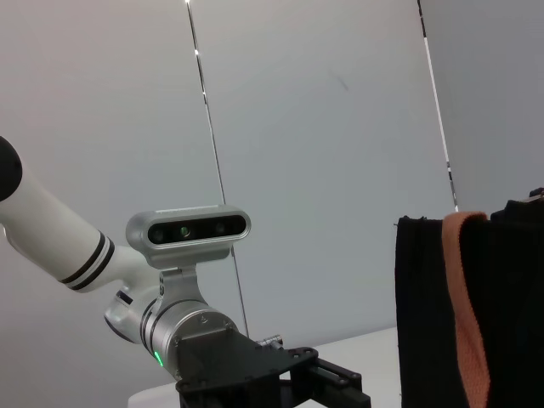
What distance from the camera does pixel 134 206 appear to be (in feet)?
2.640

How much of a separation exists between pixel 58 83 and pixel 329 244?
493 mm

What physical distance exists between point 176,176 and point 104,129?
0.421 ft

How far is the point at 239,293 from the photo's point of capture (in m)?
0.826

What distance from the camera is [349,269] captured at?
2.833 feet

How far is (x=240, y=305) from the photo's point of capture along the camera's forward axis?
82.6 centimetres

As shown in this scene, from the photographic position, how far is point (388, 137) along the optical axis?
87.8 centimetres

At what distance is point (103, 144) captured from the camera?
0.798 meters

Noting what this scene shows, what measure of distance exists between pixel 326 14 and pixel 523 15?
0.300 m

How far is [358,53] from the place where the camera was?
87.0 cm

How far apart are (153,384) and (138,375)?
0.027 metres

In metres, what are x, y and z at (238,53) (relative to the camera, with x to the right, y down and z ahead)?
(-0.063, -0.244, 0.833)

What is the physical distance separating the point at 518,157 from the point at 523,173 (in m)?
0.024

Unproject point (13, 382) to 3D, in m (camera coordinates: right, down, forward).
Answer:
(-0.391, 0.262, 0.768)

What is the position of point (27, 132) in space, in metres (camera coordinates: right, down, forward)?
(-0.375, -0.110, 0.780)

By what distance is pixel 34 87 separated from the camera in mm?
783

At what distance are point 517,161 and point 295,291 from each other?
39.3 centimetres

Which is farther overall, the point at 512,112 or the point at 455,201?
the point at 455,201

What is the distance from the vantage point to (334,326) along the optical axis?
2.816ft

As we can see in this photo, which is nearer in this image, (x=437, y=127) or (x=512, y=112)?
(x=512, y=112)
